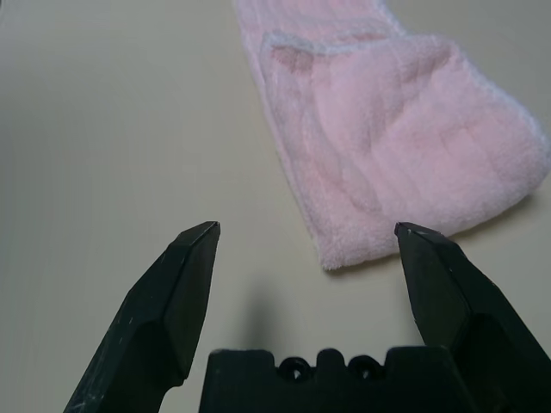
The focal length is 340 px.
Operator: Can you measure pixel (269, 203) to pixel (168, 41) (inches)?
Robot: 6.5in
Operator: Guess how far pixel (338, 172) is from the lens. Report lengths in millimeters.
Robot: 182mm
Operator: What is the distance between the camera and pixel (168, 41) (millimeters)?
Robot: 257mm
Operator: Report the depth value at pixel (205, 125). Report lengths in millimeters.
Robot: 212mm
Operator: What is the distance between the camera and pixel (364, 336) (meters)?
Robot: 0.148m
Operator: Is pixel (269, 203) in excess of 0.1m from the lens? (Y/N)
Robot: Y
